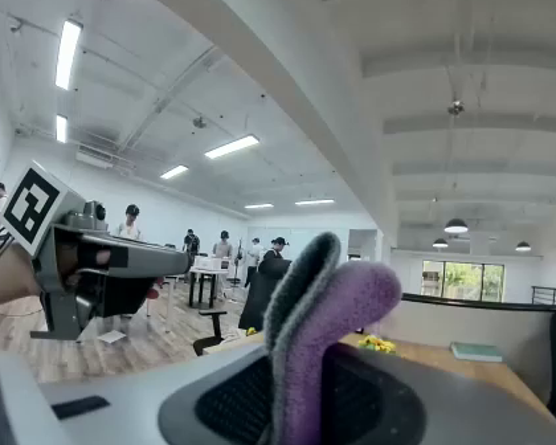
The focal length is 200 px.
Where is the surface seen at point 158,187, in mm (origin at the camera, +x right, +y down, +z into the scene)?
(-3493, -1064, 5413)

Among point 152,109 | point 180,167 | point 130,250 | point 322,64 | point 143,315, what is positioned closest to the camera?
point 130,250

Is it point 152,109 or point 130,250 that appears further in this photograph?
point 152,109

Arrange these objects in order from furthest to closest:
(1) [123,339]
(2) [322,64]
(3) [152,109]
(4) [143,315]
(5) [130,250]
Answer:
(3) [152,109], (4) [143,315], (1) [123,339], (2) [322,64], (5) [130,250]

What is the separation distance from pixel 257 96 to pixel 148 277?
3504 mm

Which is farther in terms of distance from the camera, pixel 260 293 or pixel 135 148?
pixel 135 148

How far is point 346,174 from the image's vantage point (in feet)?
7.012

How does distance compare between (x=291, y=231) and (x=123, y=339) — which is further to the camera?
(x=291, y=231)

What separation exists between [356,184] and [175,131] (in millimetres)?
3902

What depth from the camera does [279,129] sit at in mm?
3712

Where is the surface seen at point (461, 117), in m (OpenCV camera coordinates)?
(2.846, -1.768, 2.254)

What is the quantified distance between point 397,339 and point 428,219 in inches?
237.29

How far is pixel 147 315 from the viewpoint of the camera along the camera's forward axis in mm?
2634

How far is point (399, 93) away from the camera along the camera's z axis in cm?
236.2

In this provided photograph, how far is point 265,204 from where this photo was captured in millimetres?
6238

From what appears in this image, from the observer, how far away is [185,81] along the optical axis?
2500 mm

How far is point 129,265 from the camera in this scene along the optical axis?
15.6 centimetres

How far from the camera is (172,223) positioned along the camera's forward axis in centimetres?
572.6

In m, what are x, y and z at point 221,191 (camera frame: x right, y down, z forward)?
(-1.863, -1.041, 6.525)

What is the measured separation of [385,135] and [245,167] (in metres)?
3.493

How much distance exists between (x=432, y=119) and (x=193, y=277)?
5132 millimetres

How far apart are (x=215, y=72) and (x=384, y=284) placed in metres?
3.456

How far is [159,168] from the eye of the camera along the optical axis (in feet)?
17.827
